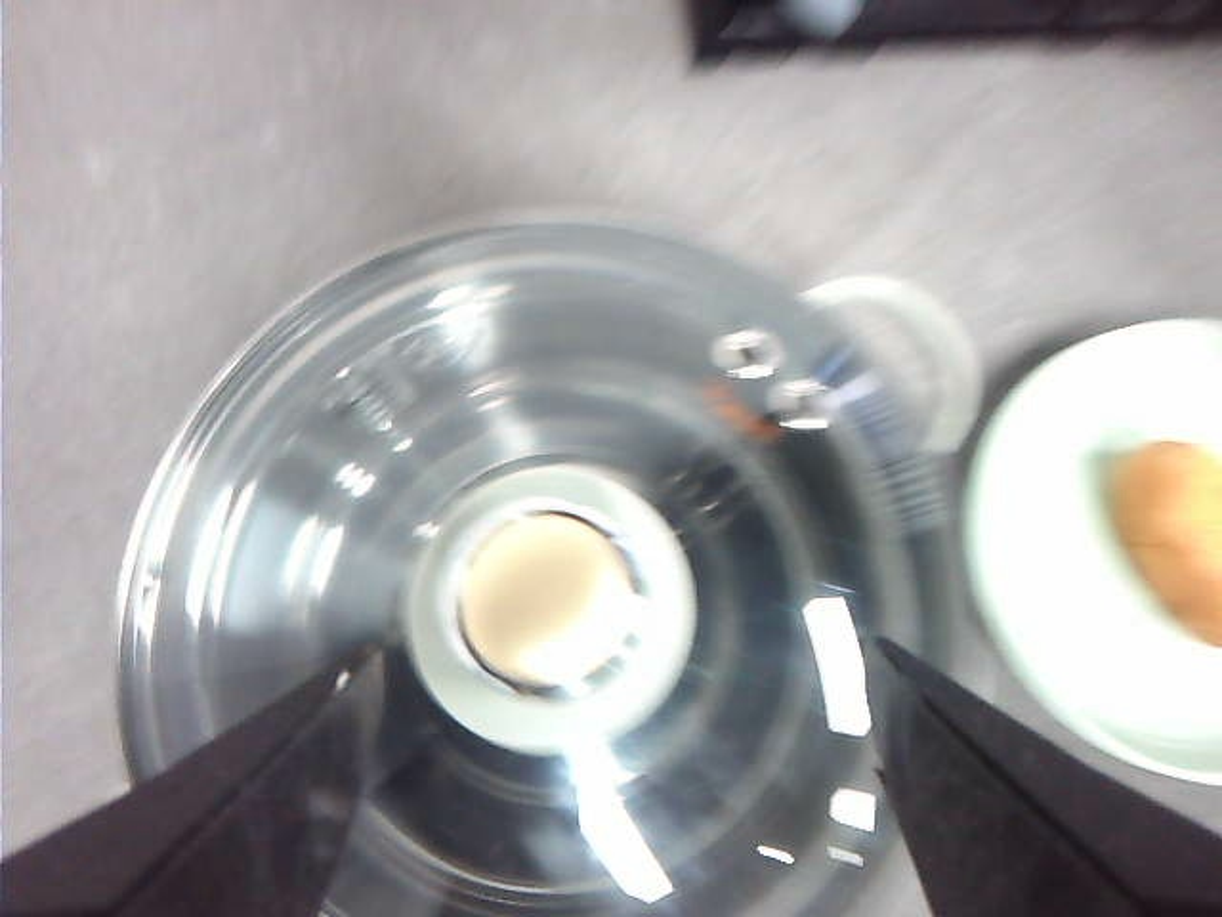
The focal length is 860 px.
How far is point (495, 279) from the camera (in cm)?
27.7
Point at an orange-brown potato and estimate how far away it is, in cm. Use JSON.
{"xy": [1169, 482], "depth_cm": 36.7}
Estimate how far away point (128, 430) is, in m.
0.40
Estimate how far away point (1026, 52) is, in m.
0.46
